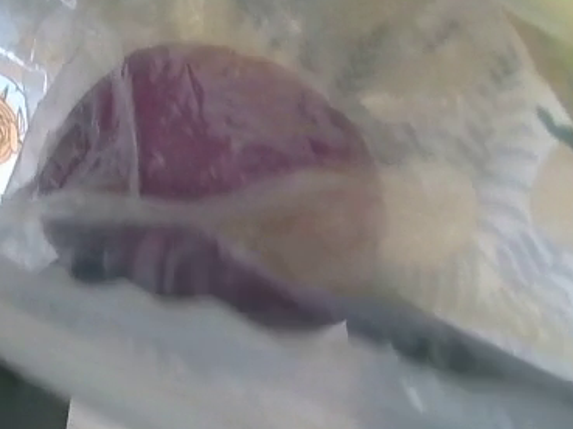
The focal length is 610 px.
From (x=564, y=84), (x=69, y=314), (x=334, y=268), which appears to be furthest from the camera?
(x=334, y=268)

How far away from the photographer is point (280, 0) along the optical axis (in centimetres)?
17.9

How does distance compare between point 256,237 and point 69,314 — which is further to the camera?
point 256,237

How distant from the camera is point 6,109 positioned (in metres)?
0.212

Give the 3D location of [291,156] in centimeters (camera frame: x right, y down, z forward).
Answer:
(0.1, -1.7, 18.0)

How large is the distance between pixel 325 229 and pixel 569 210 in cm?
6.7

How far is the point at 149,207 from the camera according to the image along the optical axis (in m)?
0.173

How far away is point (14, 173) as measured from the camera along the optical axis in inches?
8.38

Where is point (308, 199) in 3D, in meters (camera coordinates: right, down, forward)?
(0.006, -0.004, 0.183)

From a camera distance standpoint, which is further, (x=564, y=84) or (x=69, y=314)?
(x=564, y=84)

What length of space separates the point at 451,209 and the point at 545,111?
0.119 ft

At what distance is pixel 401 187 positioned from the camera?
0.184m

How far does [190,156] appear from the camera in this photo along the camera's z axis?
6.91 inches

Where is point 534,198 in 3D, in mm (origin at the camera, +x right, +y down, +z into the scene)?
(68, -5, 176)

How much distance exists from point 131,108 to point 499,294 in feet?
0.396

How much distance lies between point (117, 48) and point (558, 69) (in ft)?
0.425

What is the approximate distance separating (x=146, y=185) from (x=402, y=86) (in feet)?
0.258

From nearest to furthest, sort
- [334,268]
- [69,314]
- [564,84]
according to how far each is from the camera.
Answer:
[69,314]
[564,84]
[334,268]

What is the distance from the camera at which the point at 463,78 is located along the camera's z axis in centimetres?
17.3

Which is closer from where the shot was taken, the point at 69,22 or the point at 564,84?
the point at 564,84

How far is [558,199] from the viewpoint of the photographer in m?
0.175

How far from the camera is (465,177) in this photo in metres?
0.180

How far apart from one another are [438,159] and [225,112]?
0.063 m
